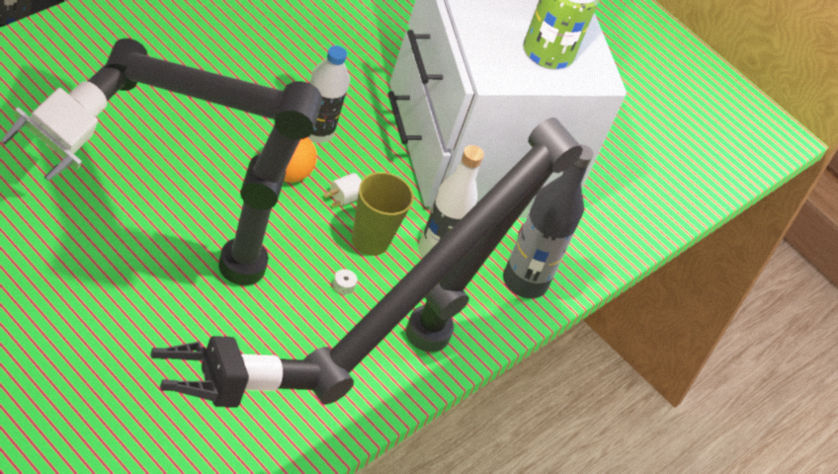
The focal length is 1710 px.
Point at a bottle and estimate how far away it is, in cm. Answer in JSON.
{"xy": [453, 199], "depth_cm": 256.0}
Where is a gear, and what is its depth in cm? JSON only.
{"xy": [345, 281], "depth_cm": 257.9}
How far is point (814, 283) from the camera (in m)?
4.01
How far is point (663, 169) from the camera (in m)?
2.93
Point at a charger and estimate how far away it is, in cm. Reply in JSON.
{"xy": [344, 190], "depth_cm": 267.8}
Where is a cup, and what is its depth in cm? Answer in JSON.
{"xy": [379, 211], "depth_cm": 255.6}
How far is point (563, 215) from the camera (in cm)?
252.5
